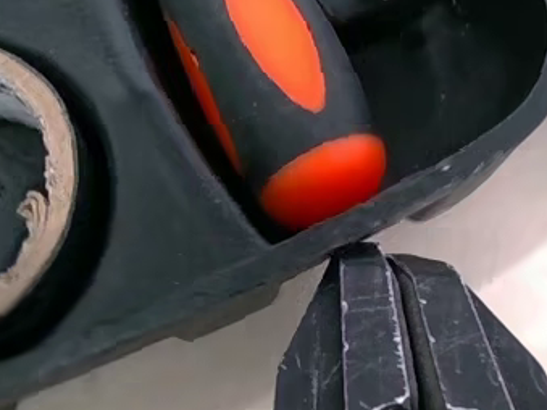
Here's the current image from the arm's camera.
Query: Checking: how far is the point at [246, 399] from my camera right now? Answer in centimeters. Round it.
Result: 11
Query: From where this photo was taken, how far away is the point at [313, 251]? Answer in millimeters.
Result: 79
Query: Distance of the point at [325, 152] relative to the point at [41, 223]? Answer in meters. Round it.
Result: 0.04
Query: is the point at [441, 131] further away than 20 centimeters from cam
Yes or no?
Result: No
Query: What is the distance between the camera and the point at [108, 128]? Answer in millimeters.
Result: 105
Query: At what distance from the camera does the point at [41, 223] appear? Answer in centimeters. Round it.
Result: 9
